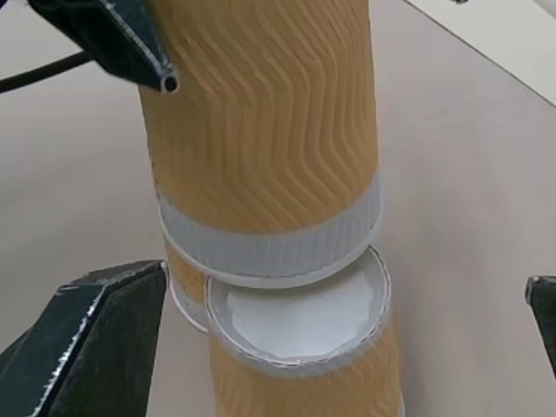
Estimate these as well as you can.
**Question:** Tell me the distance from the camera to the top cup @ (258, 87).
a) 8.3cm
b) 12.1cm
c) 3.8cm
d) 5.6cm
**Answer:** b

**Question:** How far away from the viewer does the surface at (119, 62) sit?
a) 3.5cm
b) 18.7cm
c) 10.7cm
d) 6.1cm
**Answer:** c

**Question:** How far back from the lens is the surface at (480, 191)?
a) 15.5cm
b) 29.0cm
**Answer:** b

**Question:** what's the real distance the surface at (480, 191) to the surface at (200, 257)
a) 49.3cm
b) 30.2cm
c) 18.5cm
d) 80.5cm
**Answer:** c

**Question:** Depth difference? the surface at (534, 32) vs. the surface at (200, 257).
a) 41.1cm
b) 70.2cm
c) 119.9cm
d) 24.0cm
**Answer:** d

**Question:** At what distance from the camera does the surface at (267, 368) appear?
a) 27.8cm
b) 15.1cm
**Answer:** b

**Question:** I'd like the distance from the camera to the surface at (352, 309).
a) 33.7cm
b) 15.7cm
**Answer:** b

